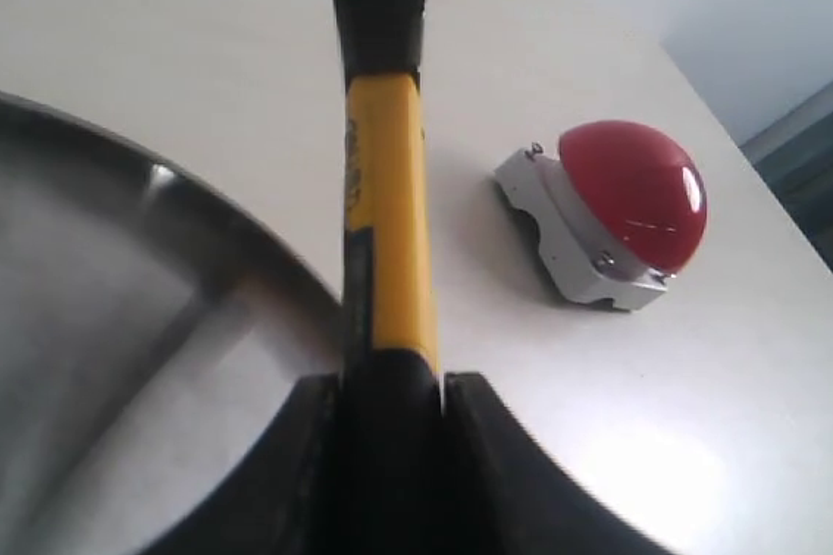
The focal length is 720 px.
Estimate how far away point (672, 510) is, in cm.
31.2
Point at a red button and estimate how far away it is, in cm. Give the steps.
Position in the image: (635, 176)
Edge pixels: (580, 124), (698, 243)
Apparent size = sqrt((698 - 580)^2 + (243 - 124)^2) = 168 px
Actual size ≈ 8.1 cm
Depth = focal length * actual size / apparent size = 720 * 8.1 / 168 = 34.7 cm
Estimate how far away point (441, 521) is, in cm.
7.4
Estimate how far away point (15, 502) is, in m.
0.15
